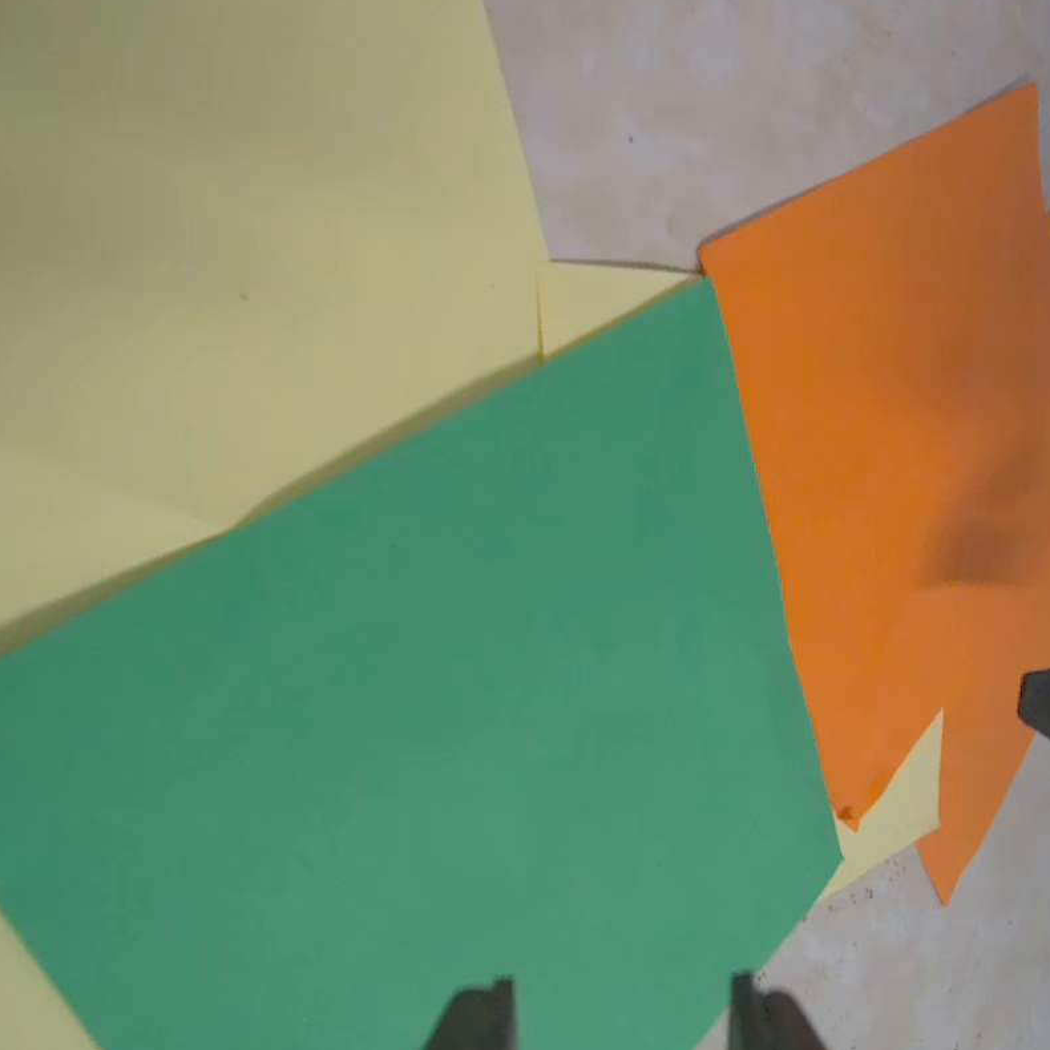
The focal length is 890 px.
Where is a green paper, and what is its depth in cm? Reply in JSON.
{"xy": [423, 747], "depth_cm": 19.1}
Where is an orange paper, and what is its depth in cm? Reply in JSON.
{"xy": [892, 287], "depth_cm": 28.8}
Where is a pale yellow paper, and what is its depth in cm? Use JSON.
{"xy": [901, 819], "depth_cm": 32.9}
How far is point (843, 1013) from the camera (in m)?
0.318
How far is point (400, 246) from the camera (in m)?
0.175
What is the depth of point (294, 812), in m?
0.174
